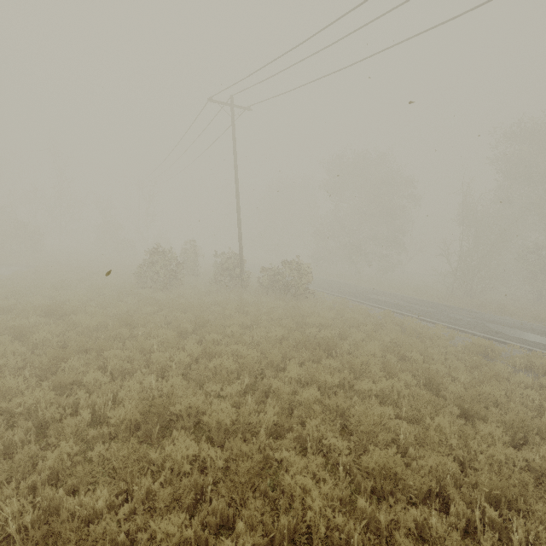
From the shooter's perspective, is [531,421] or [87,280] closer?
[531,421]

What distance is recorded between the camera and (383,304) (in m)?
18.5

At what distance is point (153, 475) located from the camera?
158 inches

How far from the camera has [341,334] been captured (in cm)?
1098

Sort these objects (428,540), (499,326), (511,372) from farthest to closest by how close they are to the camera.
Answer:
(499,326) → (511,372) → (428,540)

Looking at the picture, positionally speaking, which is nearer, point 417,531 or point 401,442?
point 417,531

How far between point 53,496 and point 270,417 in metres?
3.24

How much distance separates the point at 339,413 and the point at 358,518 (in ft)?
6.79

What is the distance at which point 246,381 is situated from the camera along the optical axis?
6.56 meters

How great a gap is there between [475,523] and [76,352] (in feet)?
29.9

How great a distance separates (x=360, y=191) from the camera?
34.1 metres

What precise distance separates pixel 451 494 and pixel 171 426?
15.9 feet

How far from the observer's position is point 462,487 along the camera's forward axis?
161 inches

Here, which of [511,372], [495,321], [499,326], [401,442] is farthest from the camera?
[495,321]

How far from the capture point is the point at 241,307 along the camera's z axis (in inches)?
517

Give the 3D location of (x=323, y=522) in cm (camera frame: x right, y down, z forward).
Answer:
(64, 315, 345)

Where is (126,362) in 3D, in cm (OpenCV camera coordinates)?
(-391, 239, 730)

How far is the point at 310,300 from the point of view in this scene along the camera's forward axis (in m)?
16.3

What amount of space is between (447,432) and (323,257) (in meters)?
33.0
